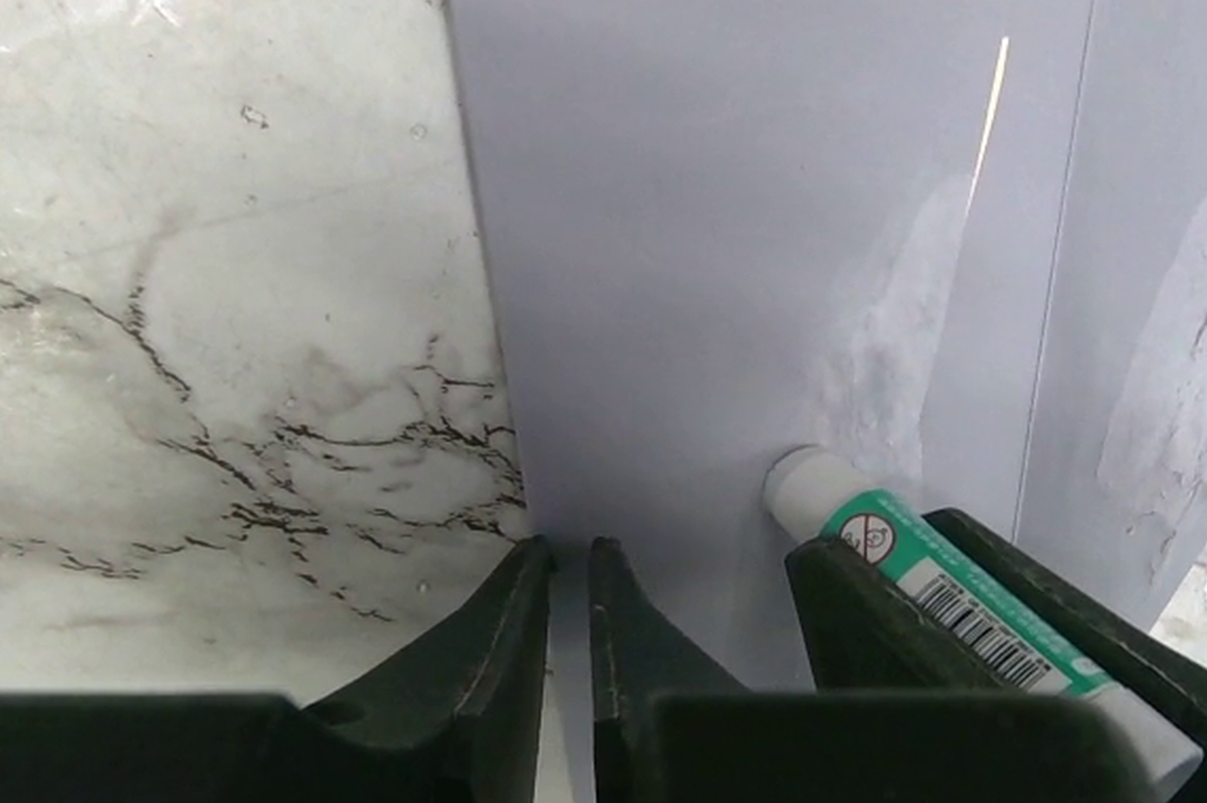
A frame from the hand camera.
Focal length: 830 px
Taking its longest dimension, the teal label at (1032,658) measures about 4.6 centimetres.
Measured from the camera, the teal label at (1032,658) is 11.9 centimetres away.
